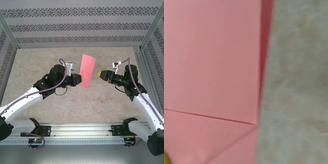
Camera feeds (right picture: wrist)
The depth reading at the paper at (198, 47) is 0.160m.
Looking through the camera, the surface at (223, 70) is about 0.158m away.
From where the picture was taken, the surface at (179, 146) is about 0.181m away.
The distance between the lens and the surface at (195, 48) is 0.161m.
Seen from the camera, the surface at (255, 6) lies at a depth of 0.145m.
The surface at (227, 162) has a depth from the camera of 0.170m.
